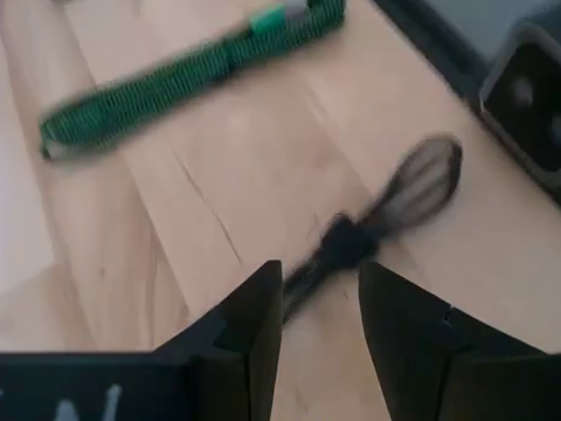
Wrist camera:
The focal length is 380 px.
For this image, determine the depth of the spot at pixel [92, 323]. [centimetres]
17 centimetres

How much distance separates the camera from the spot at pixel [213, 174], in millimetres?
182 millimetres

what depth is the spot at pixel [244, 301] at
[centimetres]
8 centimetres

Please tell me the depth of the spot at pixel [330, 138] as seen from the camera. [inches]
7 inches

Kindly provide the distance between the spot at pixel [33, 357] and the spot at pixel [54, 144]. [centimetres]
20 centimetres

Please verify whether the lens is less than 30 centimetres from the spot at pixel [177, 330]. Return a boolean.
True

